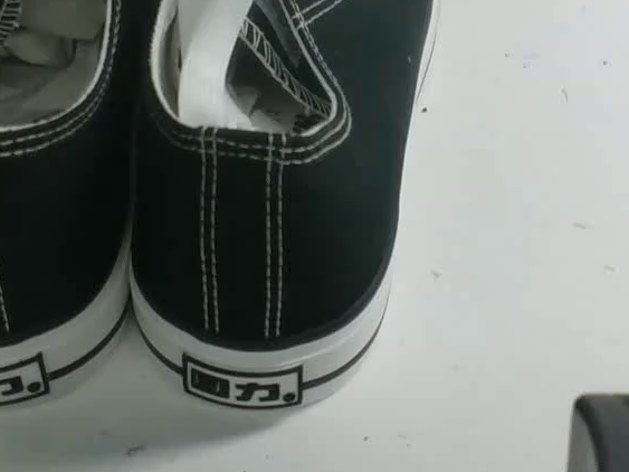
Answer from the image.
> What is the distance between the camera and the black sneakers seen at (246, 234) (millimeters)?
Depth: 216 mm.
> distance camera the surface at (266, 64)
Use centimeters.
I'd say 25.7 cm.
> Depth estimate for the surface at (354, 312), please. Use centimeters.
Roughly 23.9 cm.
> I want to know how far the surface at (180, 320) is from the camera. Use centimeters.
I'd say 23.7 cm.
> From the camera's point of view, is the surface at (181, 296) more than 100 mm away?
yes
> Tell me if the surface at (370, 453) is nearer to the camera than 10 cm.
no
